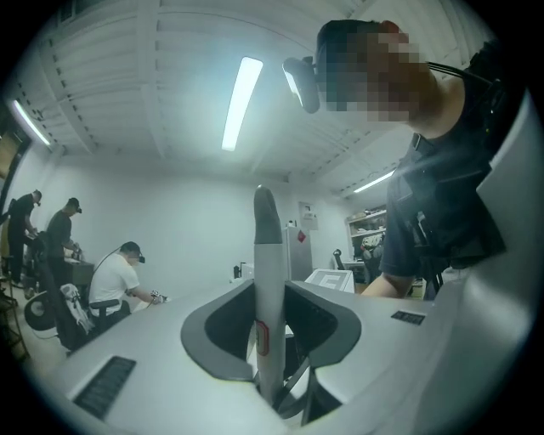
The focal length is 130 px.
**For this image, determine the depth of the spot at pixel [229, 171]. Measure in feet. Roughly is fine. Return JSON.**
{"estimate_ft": 8}

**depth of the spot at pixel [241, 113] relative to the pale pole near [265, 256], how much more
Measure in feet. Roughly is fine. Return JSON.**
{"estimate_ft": 3}

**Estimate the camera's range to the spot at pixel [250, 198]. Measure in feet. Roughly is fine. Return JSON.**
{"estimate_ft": 8}

